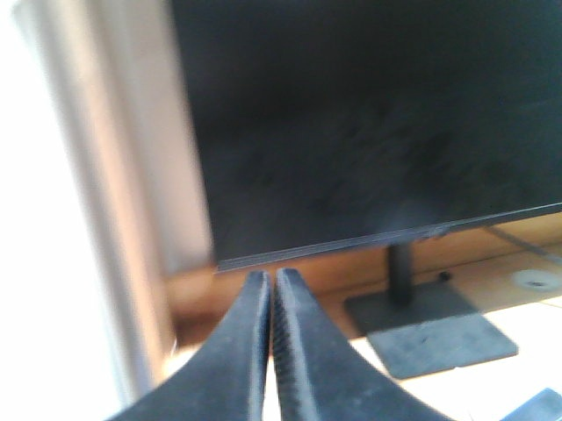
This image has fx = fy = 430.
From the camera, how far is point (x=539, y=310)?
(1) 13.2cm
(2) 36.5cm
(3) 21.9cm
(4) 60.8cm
(4)
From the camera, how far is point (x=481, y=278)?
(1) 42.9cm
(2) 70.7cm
(2)
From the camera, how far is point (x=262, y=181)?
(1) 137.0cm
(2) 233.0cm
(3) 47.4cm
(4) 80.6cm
(3)
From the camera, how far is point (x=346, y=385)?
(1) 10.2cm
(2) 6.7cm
(2)
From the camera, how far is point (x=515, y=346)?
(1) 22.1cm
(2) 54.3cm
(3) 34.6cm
(2)
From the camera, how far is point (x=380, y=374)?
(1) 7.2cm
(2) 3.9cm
(1)
